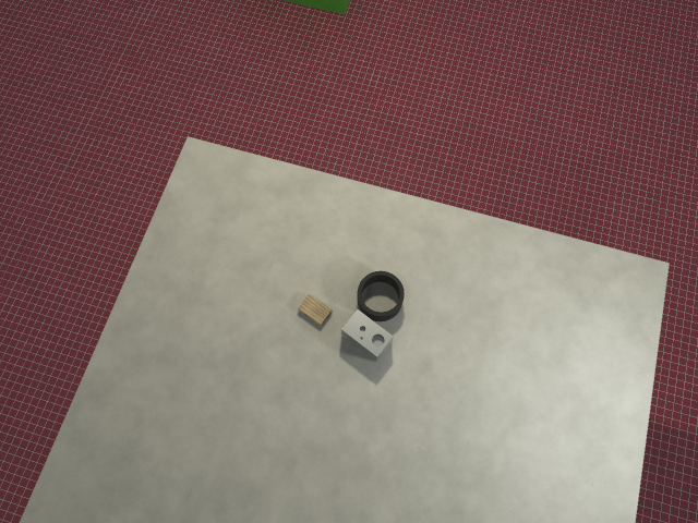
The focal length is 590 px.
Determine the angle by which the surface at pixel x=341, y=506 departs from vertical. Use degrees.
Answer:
90
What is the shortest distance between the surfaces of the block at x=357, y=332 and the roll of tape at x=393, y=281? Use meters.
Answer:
0.01
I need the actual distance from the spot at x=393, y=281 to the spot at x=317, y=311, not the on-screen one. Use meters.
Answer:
0.16
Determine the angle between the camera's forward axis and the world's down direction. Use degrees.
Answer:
19
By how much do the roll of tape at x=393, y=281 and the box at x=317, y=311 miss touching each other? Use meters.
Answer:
0.05
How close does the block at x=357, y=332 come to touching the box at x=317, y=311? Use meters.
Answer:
0.04
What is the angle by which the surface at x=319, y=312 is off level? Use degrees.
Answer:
0
